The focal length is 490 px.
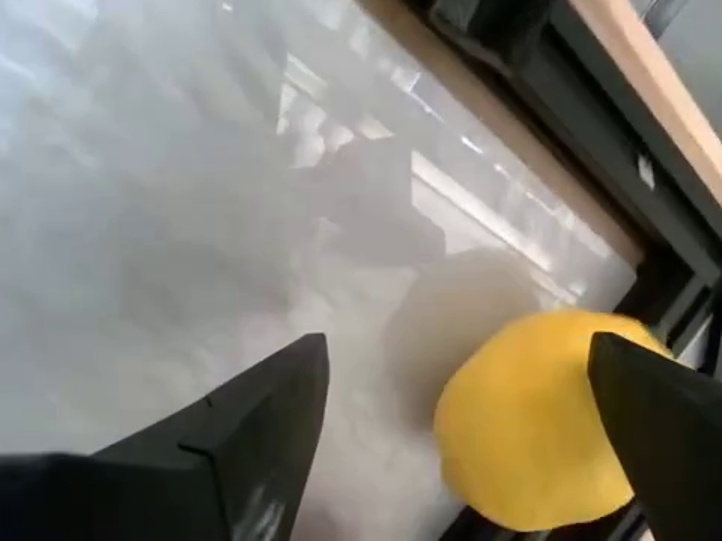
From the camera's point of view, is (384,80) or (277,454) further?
(384,80)

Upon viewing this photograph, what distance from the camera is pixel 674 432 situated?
0.07 m

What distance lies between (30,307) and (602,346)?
122 mm

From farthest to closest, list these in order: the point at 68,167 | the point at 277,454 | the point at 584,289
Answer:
1. the point at 584,289
2. the point at 68,167
3. the point at 277,454

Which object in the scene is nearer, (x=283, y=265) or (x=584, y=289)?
(x=283, y=265)

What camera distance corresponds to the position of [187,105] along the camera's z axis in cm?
10.8

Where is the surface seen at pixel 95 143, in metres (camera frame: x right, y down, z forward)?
(-0.054, -0.026, 0.106)

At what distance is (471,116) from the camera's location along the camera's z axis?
126 mm

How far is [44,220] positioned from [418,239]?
8.5 cm

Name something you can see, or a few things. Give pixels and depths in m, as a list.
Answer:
- yellow fruit [537, 436]: 0.110 m

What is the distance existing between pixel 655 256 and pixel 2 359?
18.7 centimetres

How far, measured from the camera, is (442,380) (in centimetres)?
15.2

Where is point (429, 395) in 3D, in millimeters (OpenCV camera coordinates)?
(22, 39, 152)

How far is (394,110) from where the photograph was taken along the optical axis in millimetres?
121

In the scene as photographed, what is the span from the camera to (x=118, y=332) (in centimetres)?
12.0

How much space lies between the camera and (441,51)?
0.12 m

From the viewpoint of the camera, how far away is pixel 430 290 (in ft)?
0.46

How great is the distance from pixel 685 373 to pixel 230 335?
101 mm
